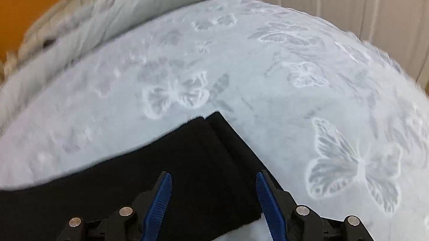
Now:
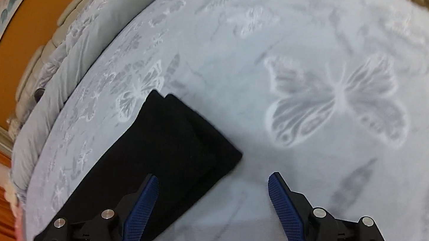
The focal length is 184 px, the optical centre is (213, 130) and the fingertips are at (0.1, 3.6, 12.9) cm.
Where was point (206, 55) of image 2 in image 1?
[259, 89]
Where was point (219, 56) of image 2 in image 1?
[272, 96]
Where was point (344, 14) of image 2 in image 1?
[379, 99]
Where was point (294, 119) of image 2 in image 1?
[326, 178]
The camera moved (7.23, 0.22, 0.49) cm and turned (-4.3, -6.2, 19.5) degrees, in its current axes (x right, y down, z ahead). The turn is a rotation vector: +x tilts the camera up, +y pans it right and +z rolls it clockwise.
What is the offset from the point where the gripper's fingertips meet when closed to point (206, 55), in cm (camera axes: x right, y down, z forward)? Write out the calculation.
Match in image 1: (259, 89)
Lens distortion: small
Without the rotation = (259, 89) rotated by (4.3, 6.2, -19.5) degrees = (262, 56)
Parallax in x = 262 - 206 = 56 px
Pixels from centre = 262 - 213 = 49 px
Depth = (focal length × move right - pixels from centre × move ahead) / parallax = (184 × 7.23 - 49 × 0.49) / 56 = (1330.32 - 24.01) / 56 = 1306.31 / 56 = 23.3 cm
Right of the camera ≈ -0.9 cm
Down from the camera ≈ -10.1 cm
From the fingertips = (right, down, depth) - fingertips = (-0.9, -10.1, 23.3) - (0.1, 3.6, 12.9) = (-1.0, -13.7, 10.4) cm
Would closing now pinch that exact spot? no
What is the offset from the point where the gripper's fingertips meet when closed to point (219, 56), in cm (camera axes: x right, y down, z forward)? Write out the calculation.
Match in image 1: (272, 96)
Lens distortion: small
Without the rotation = (272, 96) rotated by (4.3, 6.2, -19.5) degrees = (278, 58)
Parallax in x = 278 - 219 = 59 px
Pixels from centre = 278 - 213 = 65 px
Depth = (focal length × move right - pixels from centre × move ahead) / parallax = (184 × 7.23 - 65 × 0.49) / 59 = (1330.32 - 31.85) / 59 = 1298.47 / 59 = 22.0 cm
Right of the camera ≈ 0.8 cm
Down from the camera ≈ -9.4 cm
From the fingertips = (right, down, depth) - fingertips = (0.8, -9.4, 22.0) - (0.1, 3.6, 12.9) = (0.7, -13.0, 9.1) cm
Would closing now pinch that exact spot? no
